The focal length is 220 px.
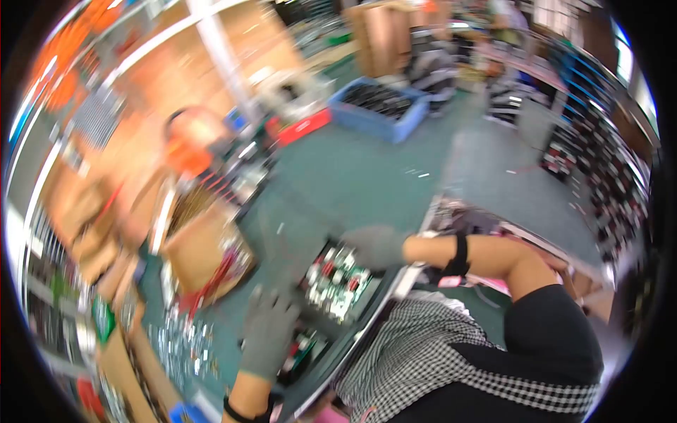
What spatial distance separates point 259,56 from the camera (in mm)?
752

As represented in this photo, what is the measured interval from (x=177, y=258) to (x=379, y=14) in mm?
1038

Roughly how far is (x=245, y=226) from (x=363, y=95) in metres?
0.53

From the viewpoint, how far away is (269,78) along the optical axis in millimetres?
700

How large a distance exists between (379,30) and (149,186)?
99.3 cm

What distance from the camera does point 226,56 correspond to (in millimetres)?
490

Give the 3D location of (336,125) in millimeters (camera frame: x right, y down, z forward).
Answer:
(6, -266, 714)

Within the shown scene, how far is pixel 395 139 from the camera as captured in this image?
23.28 inches

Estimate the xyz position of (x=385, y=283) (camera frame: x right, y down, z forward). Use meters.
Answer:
(0.099, 0.159, 0.402)

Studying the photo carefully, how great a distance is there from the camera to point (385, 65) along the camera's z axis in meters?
0.73

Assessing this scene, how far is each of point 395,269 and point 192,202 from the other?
2.065 feet

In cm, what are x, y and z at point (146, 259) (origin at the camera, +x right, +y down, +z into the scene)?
(-72.6, 21.9, 57.6)

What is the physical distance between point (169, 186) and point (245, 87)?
1.382ft

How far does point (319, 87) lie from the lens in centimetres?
74.5

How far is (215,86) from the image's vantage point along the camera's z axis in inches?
27.28

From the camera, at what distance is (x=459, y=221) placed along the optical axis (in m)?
0.78

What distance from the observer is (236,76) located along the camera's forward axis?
578mm
